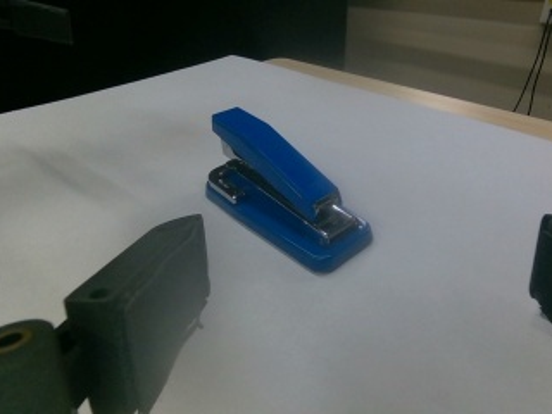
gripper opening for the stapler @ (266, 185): 0.059 m
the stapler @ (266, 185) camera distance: 0.251 m
